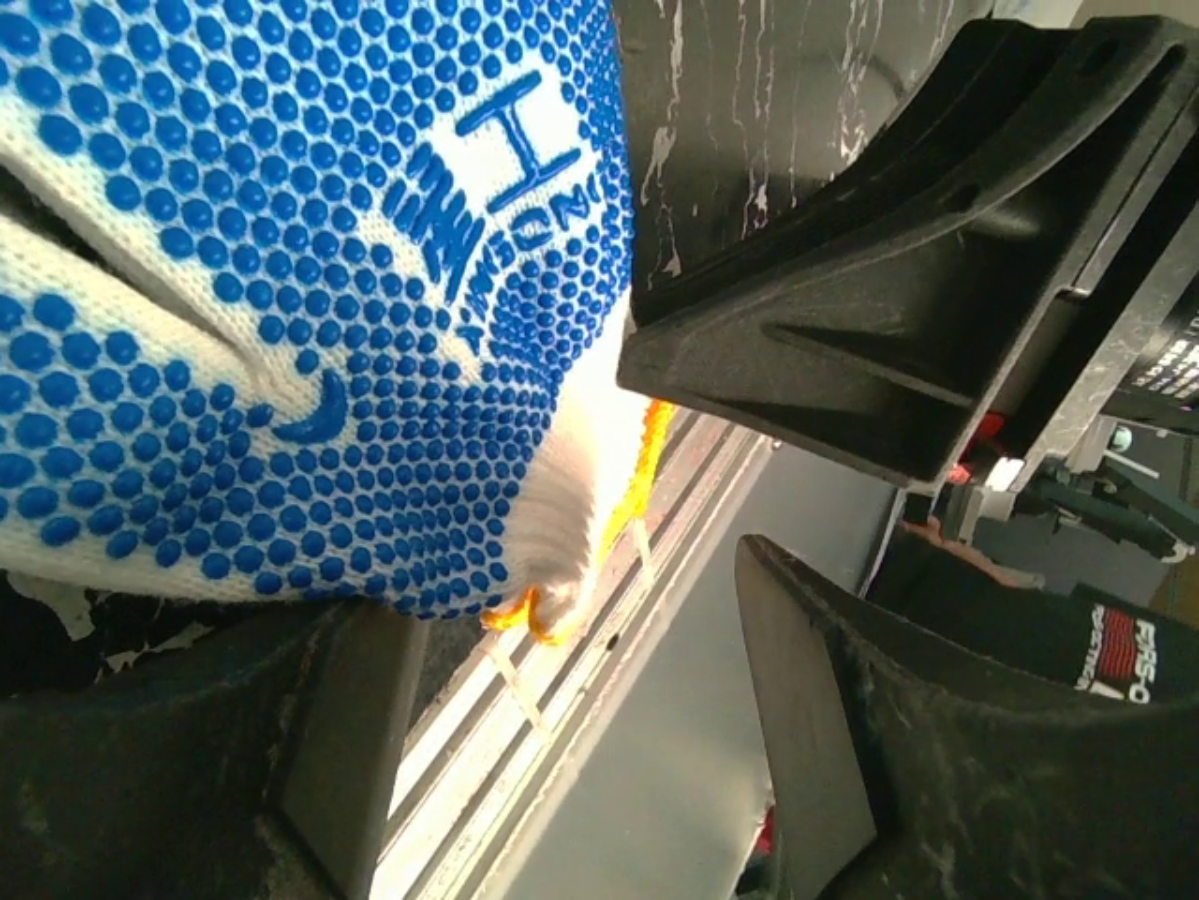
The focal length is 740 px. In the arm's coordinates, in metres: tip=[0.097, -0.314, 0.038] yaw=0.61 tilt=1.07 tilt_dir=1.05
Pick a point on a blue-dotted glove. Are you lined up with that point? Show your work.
Blue-dotted glove: pixel (310, 366)
Spot straight below the gripper: (581, 548)
Offset right in the image ≈ -0.047 m
Offset up in the image ≈ 0.053 m
Image right, in the arm's axes = (cos(yaw), sin(yaw)) = (cos(0.61), sin(0.61)) = (0.820, 0.573)
Image up, in the arm's axes = (-sin(yaw), cos(yaw)) = (-0.573, 0.820)
Move = offset right × image right + offset up × image up = -0.047 × (0.820, 0.573) + 0.053 × (-0.573, 0.820) = (-0.069, 0.017) m
Goal = tip + move = (0.097, -0.314) + (-0.069, 0.017) = (0.028, -0.297) m
Length of the move = √((-0.069)² + 0.017²) = 0.071 m
Lined up (within 0.02 m)? 0.071 ≥ 0.02, so no
